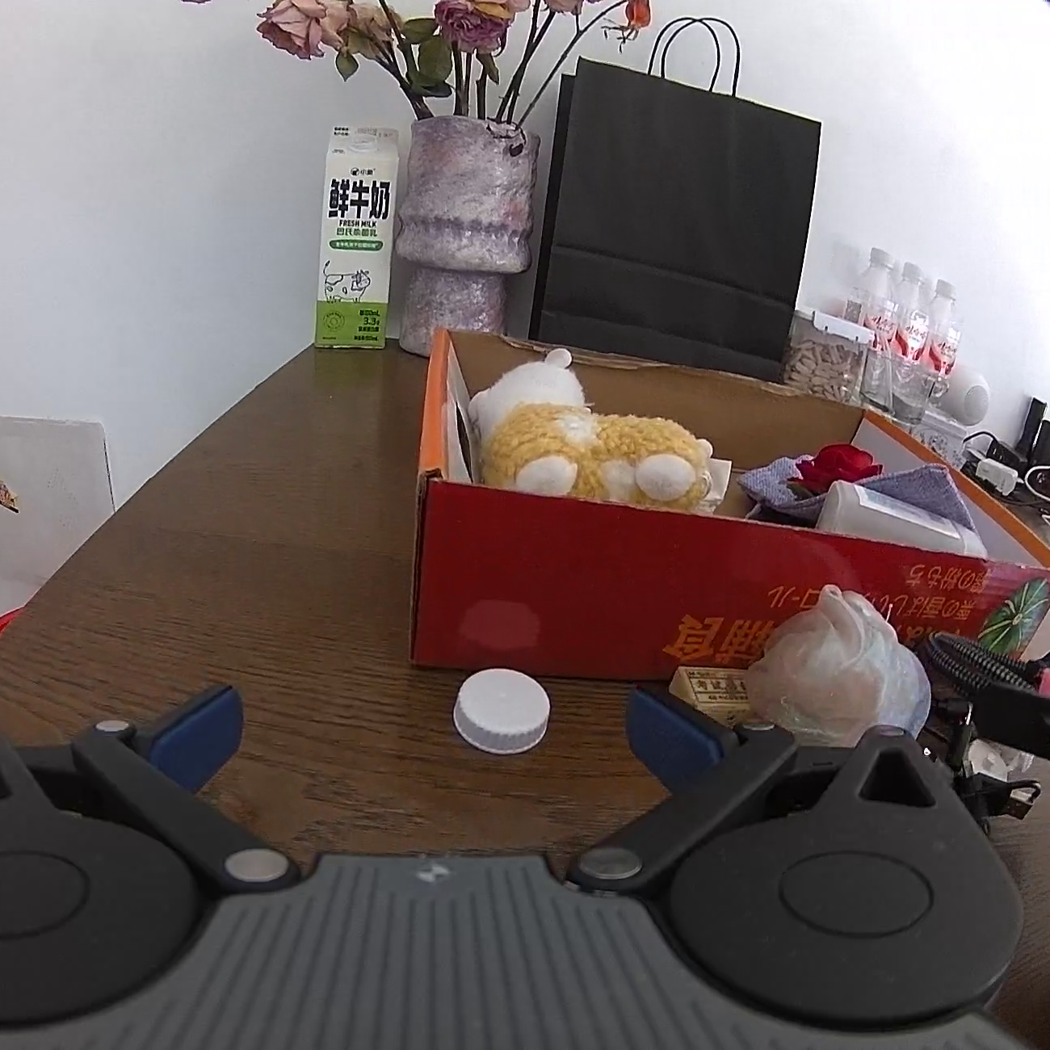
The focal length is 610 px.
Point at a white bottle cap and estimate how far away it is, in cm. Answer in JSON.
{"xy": [501, 712], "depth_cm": 17.6}
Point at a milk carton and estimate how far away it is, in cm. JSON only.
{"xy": [357, 238], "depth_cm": 52.6}
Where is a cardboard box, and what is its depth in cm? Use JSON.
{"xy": [536, 585], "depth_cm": 17.9}
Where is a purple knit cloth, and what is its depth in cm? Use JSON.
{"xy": [926, 486], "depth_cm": 19.9}
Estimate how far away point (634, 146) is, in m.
0.448
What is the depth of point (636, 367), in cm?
36.2
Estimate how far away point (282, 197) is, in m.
0.592
